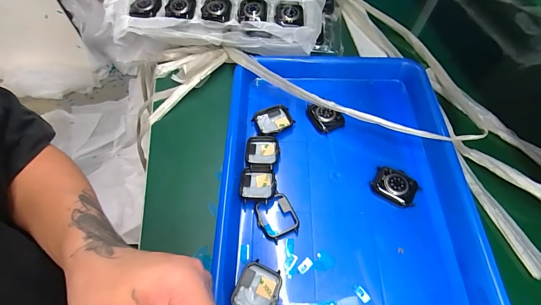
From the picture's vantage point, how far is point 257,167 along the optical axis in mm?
328

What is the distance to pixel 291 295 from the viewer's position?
0.894 ft

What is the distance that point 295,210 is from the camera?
31.4cm

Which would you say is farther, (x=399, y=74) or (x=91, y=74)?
(x=91, y=74)

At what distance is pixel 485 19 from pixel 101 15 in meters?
1.346

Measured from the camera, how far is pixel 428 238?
0.986ft

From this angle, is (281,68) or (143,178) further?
(143,178)

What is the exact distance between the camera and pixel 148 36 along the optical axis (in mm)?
393

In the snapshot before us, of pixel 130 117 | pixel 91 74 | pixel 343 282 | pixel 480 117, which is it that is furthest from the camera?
pixel 91 74

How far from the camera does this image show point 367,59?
1.295 ft

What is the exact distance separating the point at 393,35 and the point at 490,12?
470 millimetres

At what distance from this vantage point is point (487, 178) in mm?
346

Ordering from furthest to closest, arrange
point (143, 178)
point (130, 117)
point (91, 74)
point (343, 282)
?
point (91, 74)
point (130, 117)
point (143, 178)
point (343, 282)

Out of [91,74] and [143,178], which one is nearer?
[143,178]

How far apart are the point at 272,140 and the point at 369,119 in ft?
0.371

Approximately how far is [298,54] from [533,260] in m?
0.335

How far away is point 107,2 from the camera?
0.409 metres

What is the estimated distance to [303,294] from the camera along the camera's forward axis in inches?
10.75

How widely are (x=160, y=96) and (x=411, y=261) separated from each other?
359 millimetres

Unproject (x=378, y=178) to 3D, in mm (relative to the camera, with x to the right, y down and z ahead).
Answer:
(118, 28, 324)

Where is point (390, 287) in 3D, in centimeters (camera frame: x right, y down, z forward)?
(11.3, 12.8, 28.0)

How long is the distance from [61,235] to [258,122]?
0.754 feet

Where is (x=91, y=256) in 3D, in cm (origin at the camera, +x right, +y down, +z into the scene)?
(-11.5, 6.7, 18.4)
